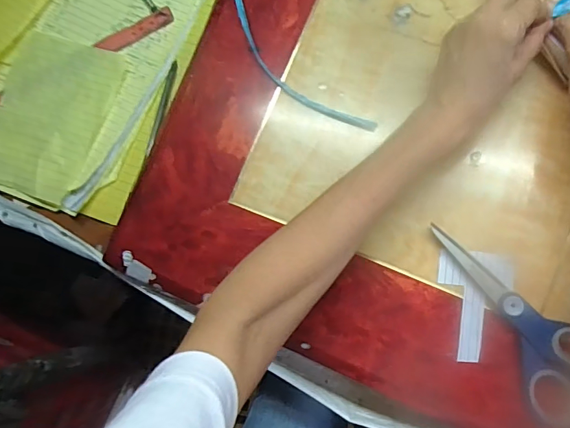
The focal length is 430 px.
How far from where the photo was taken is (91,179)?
0.491 m

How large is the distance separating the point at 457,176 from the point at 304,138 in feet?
0.480

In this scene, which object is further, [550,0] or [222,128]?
[222,128]

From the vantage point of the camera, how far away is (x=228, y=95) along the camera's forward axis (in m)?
0.438

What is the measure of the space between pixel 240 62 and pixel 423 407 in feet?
1.199

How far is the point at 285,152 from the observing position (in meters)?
0.414

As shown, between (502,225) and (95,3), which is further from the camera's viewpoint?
(95,3)

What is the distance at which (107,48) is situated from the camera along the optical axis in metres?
0.533

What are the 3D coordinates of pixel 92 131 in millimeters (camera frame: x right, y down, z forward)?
(-202, -87, 508)

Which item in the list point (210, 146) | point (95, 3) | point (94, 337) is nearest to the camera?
point (210, 146)

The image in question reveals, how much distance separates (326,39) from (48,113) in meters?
0.327

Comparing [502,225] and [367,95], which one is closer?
[502,225]

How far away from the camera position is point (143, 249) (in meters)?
0.434

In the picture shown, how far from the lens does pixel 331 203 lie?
31.6 centimetres

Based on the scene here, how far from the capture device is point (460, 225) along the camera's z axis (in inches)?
13.85

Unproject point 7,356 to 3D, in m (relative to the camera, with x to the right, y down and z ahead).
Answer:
(-0.678, 0.362, 1.165)

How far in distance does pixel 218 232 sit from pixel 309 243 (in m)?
0.139

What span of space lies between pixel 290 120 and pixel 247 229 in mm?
111

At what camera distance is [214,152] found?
43.1cm

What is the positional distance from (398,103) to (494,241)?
0.153 metres

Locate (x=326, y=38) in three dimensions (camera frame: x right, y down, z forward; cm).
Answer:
(4.4, -16.9, 42.5)

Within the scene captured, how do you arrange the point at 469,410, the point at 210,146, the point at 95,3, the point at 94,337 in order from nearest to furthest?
the point at 469,410, the point at 210,146, the point at 95,3, the point at 94,337

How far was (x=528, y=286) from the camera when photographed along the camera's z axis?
0.329 meters
